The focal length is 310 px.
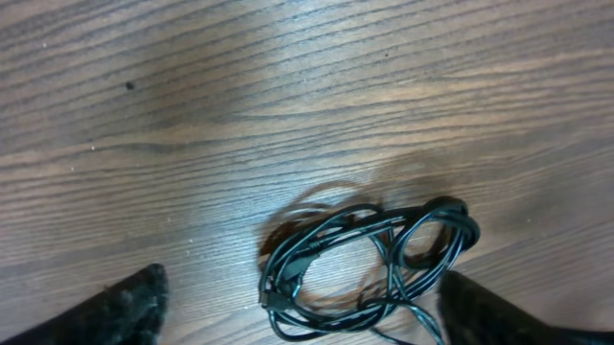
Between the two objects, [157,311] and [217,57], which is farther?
[217,57]

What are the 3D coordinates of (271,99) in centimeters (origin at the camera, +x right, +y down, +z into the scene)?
(-2.3, -4.6, 19.5)

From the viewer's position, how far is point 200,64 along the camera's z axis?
0.591 ft

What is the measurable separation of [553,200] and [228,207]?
27.7 centimetres

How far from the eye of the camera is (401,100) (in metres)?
0.210

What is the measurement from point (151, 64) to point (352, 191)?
0.154 metres

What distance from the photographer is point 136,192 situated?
8.07 inches

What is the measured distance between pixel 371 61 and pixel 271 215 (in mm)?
126

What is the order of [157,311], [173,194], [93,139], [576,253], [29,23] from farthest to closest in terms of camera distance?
[576,253]
[173,194]
[93,139]
[29,23]
[157,311]

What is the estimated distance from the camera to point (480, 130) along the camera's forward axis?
23.0cm

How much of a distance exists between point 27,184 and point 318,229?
0.618ft

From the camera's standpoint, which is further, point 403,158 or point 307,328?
point 307,328

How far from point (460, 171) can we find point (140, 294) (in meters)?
0.232

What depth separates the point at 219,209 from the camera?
220mm

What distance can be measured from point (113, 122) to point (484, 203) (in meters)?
0.280

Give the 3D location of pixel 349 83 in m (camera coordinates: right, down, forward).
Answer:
(0.027, -0.057, 0.199)

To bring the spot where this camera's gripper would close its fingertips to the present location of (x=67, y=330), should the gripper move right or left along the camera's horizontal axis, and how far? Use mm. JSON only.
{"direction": "left", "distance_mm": 44}

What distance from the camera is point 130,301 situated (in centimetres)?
7.5

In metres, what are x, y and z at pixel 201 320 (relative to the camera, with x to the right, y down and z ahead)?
(-0.089, 0.124, 0.260)

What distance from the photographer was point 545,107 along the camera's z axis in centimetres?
23.1

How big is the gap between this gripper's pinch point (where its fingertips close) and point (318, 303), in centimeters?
19.7

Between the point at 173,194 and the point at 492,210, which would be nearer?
the point at 173,194

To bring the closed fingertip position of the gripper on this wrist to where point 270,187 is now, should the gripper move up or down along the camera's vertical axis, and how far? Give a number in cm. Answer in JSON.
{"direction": "up", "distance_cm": 2.4}

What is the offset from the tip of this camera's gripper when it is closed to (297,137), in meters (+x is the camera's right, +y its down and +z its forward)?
(-0.006, -0.057, 0.113)

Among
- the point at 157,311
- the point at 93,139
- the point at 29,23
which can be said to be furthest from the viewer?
the point at 93,139

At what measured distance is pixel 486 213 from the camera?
264mm

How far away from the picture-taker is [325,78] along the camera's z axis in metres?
0.195
